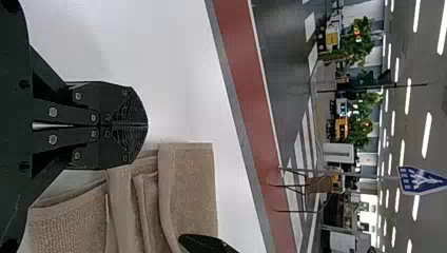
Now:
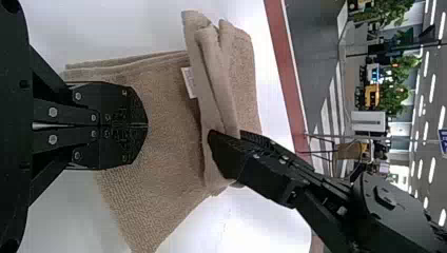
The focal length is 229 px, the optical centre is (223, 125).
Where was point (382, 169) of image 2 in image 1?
[353, 199]
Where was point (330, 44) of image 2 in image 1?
[302, 81]
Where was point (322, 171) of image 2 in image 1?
[296, 204]
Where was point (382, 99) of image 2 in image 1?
[350, 131]
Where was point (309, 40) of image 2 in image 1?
[282, 78]
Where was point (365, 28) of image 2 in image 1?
[333, 67]
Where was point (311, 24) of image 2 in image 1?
[284, 63]
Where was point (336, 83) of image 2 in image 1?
[309, 117]
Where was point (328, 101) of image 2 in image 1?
[301, 135]
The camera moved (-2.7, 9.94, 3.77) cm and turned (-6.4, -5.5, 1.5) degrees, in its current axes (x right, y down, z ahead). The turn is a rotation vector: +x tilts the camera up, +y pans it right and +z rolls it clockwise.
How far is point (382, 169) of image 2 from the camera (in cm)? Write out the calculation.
In image 1: (353, 199)
Lens distortion: small
Corrected for the turn = (353, 199) rotated by (6.4, 5.5, -1.5) degrees = (381, 171)
Parallax in y = 171 - 169 = 2 px, too small to triangulate
Depth by eye ≈ 904.1 cm
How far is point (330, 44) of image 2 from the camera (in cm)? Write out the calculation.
In image 1: (302, 81)
Lens distortion: small
Corrected for the turn = (302, 81) rotated by (6.4, 5.5, -1.5) degrees = (329, 49)
Parallax in y = 49 - 44 = 5 px, too small to triangulate
Depth by eye ≈ 521.9 cm
